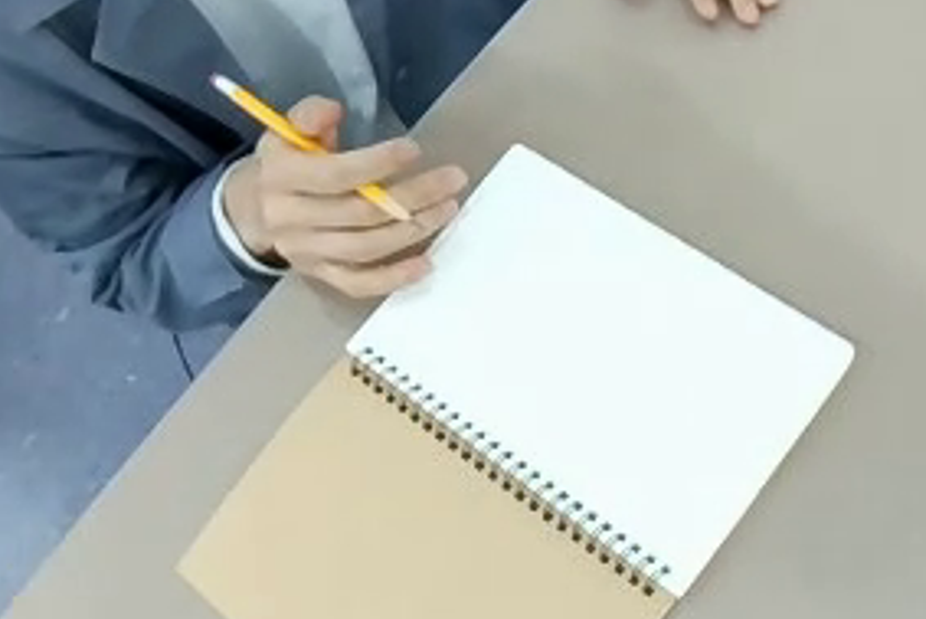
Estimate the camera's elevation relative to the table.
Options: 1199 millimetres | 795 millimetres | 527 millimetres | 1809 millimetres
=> 527 millimetres
